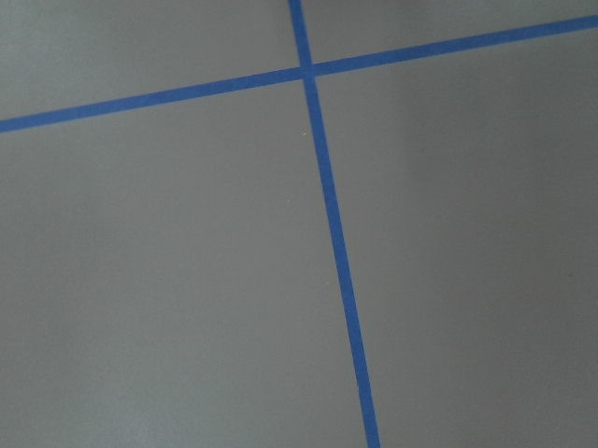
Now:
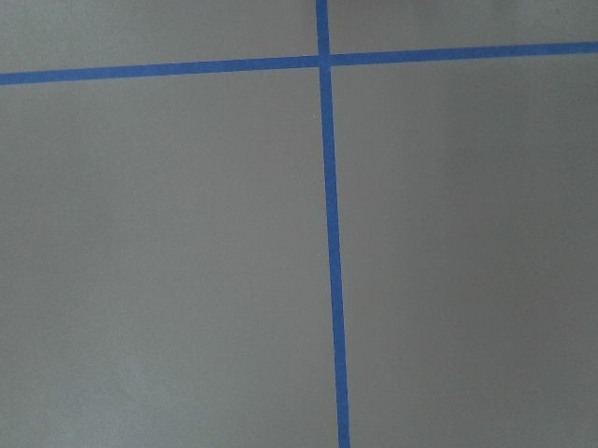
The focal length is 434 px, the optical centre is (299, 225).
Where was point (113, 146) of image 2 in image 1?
[91, 191]
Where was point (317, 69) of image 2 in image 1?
[301, 81]
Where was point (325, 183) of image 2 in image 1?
[325, 203]
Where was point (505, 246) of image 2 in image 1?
[529, 248]
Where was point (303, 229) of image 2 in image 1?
[307, 256]
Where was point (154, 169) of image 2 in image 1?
[138, 211]
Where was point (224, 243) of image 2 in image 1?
[224, 282]
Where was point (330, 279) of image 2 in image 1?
[343, 307]
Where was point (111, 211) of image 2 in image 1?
[98, 262]
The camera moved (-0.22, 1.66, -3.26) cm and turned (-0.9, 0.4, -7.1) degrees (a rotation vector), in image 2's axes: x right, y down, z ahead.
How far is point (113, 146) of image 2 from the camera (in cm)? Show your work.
In image 1: (91, 191)
Lens distortion: small
Corrected for the turn = (91, 191) rotated by (0.9, -0.4, 7.1) degrees = (93, 158)
Parallax in x = 93 - 113 = -20 px
Pixels from centre = 93 - 299 = -206 px
Depth = (focal length × move right - pixels from centre × move ahead) / parallax = (434 × (-0.22) - (-206) × (-3.26)) / (-20) = (-95.48 - 671.56) / (-20) = -767.04 / (-20) = 38.4 cm
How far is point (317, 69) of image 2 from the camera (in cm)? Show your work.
In image 1: (301, 81)
Lens distortion: small
Corrected for the turn = (301, 81) rotated by (0.9, -0.4, 7.1) degrees = (316, 75)
Parallax in y = 75 - 69 = 6 px, too small to triangulate
Depth ≈ 38.0 cm
